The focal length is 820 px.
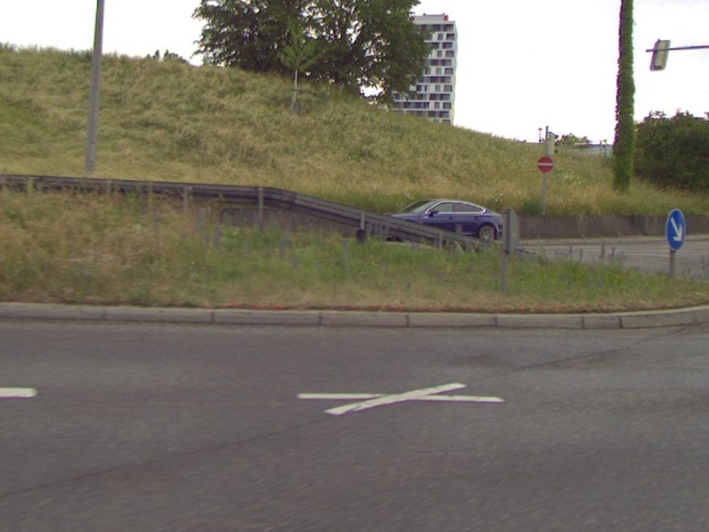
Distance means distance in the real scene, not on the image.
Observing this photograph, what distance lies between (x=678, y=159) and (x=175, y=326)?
37644mm

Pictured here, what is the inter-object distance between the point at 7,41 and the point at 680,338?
37533 millimetres

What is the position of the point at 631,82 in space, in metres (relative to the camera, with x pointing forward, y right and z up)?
(37.74, 12.06, 7.85)

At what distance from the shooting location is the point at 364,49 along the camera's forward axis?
46270mm

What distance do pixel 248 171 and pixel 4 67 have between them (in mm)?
14832

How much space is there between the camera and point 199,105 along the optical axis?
35200 mm

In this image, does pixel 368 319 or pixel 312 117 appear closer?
pixel 368 319

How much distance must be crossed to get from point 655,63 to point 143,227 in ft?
73.2

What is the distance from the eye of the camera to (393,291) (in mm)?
10461

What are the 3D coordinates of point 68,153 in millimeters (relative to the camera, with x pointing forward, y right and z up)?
(27601, -10049, 3787)

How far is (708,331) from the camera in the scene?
34.0 ft

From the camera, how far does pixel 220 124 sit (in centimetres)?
3369

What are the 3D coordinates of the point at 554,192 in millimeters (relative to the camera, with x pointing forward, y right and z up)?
(33536, 7729, 2833)

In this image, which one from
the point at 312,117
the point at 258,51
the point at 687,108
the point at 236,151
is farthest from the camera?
the point at 258,51

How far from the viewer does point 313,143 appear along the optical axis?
33545 mm

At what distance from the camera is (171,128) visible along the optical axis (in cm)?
3227

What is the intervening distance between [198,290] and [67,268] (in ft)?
5.81

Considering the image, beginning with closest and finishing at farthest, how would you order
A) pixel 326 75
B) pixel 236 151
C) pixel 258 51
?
pixel 236 151 → pixel 258 51 → pixel 326 75

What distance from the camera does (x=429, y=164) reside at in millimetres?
34097

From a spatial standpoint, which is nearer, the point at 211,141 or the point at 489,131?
the point at 211,141

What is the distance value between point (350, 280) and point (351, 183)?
1754 cm

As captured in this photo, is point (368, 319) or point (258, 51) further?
point (258, 51)

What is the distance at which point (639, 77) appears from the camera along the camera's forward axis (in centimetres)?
3782
